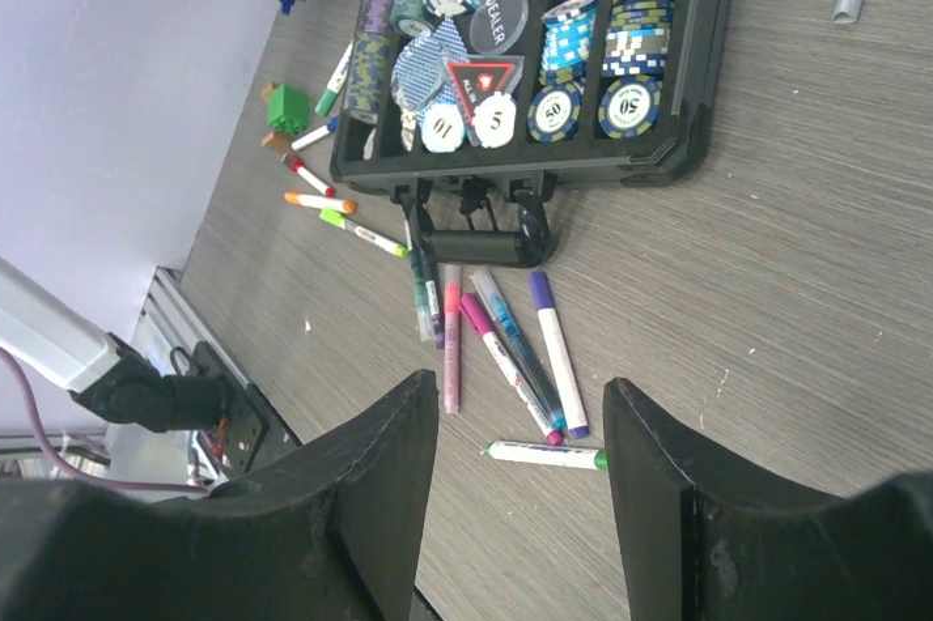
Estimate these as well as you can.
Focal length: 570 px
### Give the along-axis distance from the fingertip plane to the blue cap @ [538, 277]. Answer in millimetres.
about 204 millimetres

